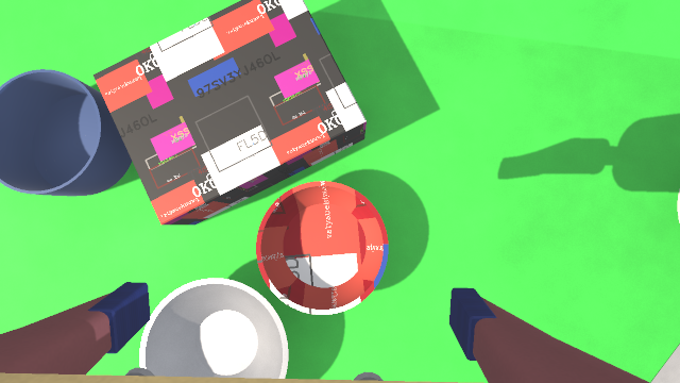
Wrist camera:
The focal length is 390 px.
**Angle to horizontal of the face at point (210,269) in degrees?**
0

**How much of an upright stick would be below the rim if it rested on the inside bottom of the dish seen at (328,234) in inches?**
0.8

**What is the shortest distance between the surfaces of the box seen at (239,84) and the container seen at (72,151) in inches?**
0.3

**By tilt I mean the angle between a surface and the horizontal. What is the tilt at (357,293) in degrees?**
67

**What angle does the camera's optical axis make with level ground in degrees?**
85

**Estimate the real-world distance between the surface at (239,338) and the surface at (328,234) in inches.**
3.5

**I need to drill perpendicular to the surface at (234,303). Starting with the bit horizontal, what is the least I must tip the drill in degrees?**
46

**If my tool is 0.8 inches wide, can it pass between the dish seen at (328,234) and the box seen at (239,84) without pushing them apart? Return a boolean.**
false

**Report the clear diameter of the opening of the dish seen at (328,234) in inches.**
3.0

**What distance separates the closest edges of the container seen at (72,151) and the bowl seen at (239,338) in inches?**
3.5

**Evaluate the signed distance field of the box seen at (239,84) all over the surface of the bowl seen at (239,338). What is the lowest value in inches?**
1.4

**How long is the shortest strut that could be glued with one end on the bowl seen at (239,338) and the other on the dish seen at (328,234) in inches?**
0.2

